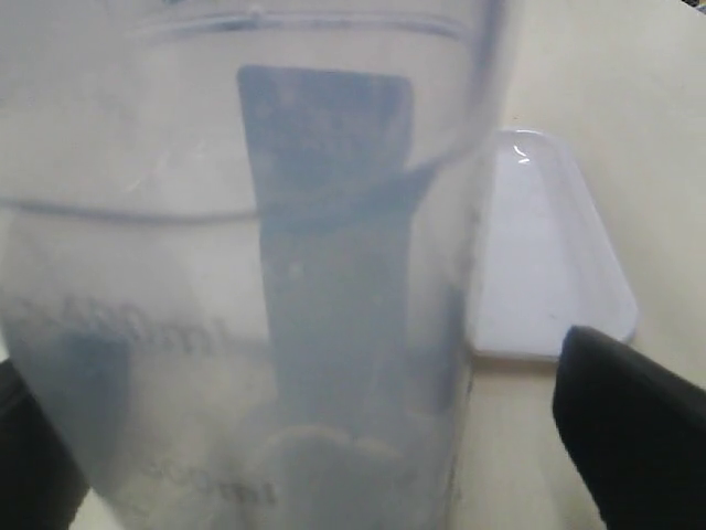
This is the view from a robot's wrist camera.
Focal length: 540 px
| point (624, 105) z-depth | 14.7 in |
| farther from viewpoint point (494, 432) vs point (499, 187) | Point (499, 187) |
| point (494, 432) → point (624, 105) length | 11.4 in |
